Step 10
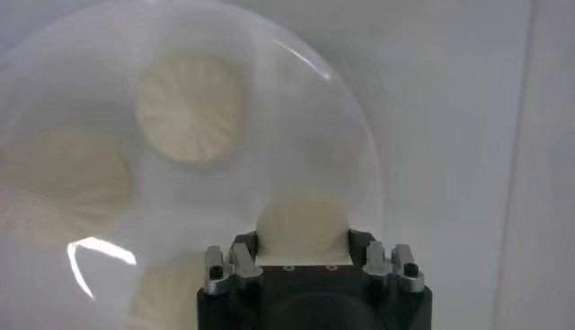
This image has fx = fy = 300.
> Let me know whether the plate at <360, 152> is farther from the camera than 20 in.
No.
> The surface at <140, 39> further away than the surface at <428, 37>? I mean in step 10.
No.
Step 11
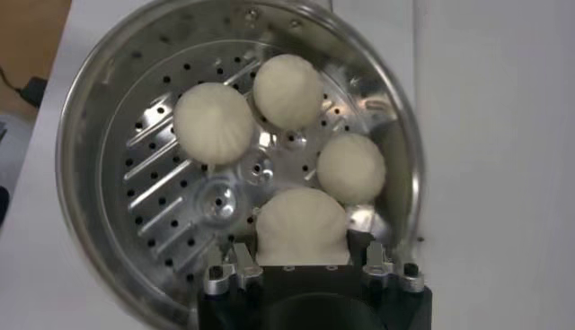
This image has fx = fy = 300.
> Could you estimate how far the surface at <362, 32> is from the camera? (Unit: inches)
22.4 in.
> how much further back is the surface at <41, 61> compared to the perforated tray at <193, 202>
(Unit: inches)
29.9 in.
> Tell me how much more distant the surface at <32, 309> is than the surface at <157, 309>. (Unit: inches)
4.0 in.
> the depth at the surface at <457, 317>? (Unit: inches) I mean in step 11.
17.1 in.
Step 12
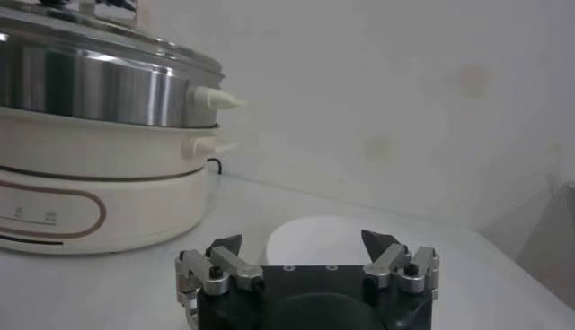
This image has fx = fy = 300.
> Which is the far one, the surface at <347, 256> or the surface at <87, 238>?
The surface at <347, 256>.
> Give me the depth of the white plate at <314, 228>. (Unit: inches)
17.9 in.
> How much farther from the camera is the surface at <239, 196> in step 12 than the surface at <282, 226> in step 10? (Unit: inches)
15.1 in.
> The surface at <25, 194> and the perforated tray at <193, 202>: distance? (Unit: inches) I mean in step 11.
9.9 in.
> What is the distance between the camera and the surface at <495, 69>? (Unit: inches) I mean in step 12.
24.0 in.
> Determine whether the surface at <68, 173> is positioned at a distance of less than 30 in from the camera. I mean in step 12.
Yes.
